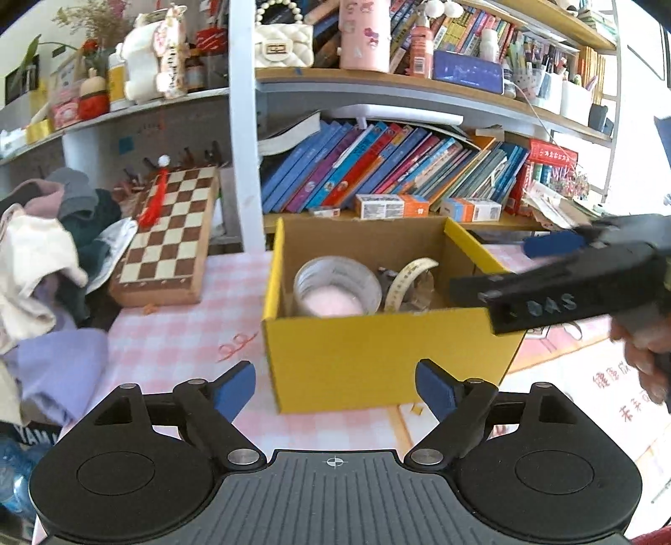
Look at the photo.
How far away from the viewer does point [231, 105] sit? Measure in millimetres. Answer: 420 millimetres
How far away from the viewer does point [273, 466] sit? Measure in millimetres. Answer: 57 millimetres
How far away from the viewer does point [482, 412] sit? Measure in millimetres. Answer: 75 millimetres
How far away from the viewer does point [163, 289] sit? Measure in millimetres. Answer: 387 millimetres
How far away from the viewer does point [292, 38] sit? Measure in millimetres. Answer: 388 millimetres
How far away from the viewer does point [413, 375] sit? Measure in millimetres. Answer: 268 millimetres
